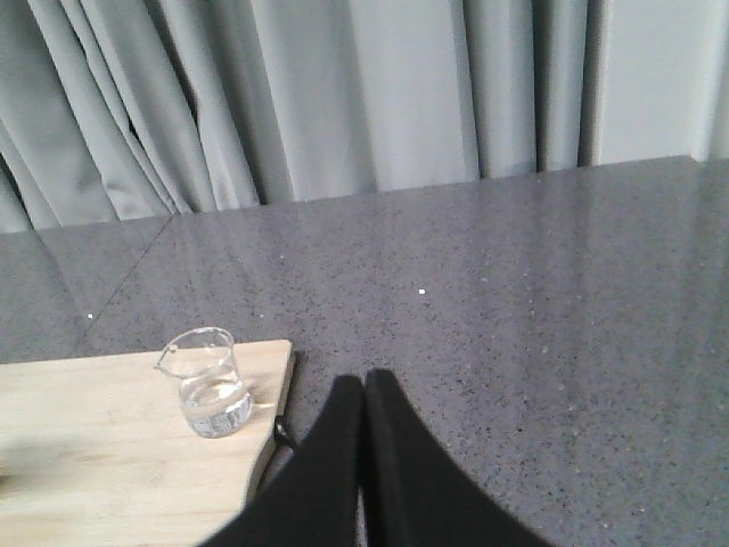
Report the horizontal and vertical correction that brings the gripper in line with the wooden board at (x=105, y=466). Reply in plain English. Aligning the claw with the wooden board at (x=105, y=466) in the end effector's frame takes 17.3 cm to the left and 18.9 cm down.
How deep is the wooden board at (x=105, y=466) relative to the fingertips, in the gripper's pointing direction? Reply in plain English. Counting only the direction the gripper points, the wooden board at (x=105, y=466) is ahead of the jaw tips by 20.8 cm.
